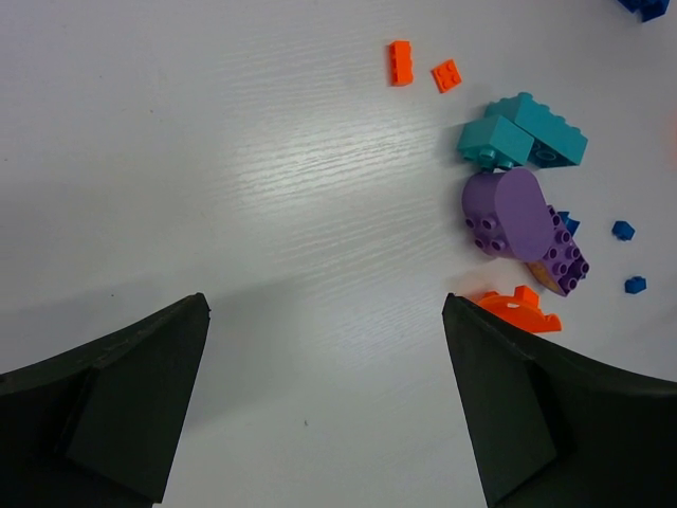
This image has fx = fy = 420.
To slide the cyan brick at 561,143 to the nearest side edge of the photo, which way should it move, left or right?
A. left
B. right
Answer: B.
Where would you grab the cyan brick at 561,143, its right or left side, to pull it in toward the middle of the image?
A. right
B. left
Answer: B.
